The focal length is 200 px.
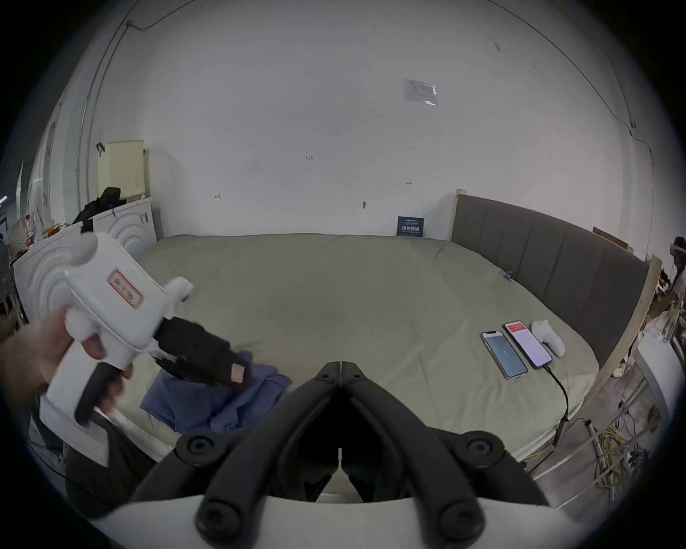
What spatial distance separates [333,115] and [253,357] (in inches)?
48.99

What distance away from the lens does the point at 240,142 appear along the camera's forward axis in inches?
38.90

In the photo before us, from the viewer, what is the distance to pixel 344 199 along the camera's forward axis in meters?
1.16

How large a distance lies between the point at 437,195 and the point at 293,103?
1.06 m

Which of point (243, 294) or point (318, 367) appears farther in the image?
point (243, 294)

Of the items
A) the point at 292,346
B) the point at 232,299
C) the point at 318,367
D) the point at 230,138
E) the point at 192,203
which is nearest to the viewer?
the point at 318,367

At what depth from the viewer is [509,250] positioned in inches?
24.93

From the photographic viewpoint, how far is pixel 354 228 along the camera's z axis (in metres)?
1.24

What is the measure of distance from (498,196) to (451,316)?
1267 mm

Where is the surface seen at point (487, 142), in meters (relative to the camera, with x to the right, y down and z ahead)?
(0.991, -0.908, 0.961)

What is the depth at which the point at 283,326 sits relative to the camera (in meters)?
0.43

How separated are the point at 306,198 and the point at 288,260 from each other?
55.6cm

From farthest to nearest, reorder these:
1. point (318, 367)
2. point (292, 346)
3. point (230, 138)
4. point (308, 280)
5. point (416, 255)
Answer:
point (230, 138) → point (416, 255) → point (308, 280) → point (292, 346) → point (318, 367)

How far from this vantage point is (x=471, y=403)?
25.3 centimetres

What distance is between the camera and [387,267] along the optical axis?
0.73 m

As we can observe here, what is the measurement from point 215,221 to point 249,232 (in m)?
0.28

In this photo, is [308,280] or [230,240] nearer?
[308,280]

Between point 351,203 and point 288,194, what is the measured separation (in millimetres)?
385

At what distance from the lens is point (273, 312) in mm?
469

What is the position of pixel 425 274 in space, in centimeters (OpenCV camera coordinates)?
(28.8, -0.3, 67.6)

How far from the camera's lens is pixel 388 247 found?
954 millimetres

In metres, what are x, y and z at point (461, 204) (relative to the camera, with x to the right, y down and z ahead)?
(0.697, -0.414, 1.020)
